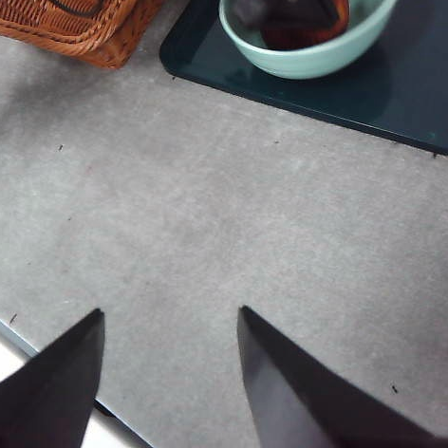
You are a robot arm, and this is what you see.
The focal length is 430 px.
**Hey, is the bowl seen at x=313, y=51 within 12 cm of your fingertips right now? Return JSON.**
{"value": false}

